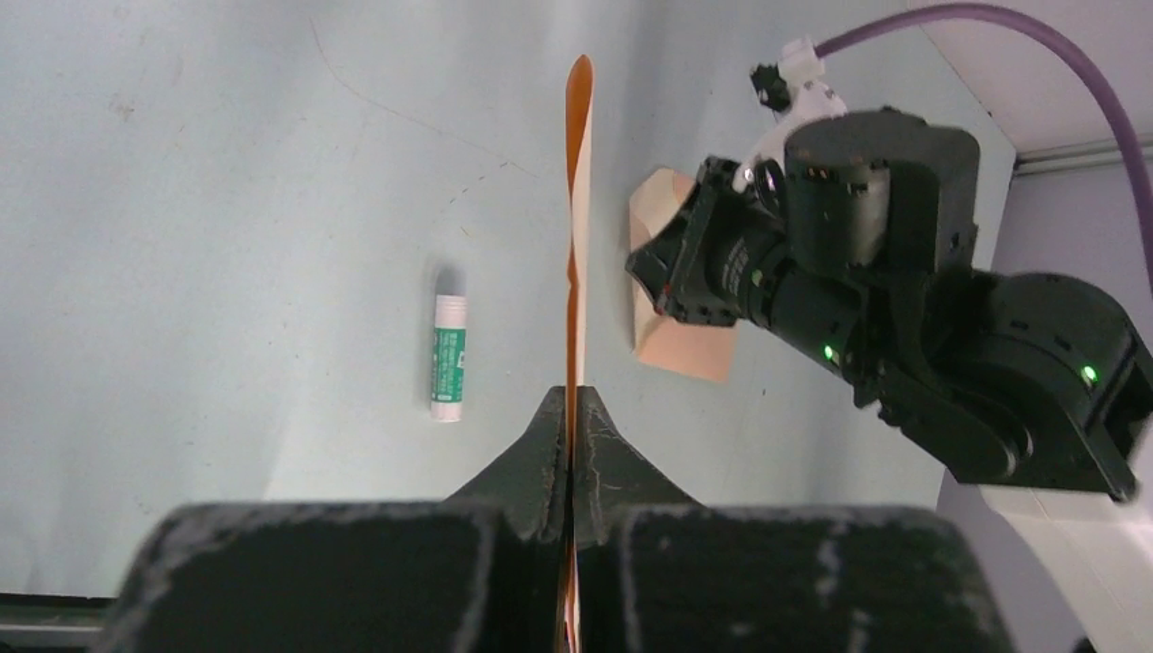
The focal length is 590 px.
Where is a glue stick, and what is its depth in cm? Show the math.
Position in the image: (450, 302)
Edges: (446, 421), (450, 296)
Apparent span = √((450 − 446)² + (421 − 296)²) = 125 px
True span ≈ 8.0 cm
Depth = focal length × true span ÷ apparent span = 590 × 8.0 ÷ 125 = 37.8 cm
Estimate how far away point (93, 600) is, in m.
0.293
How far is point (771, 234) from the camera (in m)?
0.310
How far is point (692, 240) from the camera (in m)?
0.339
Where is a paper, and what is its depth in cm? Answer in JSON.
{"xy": [679, 347], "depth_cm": 50.1}
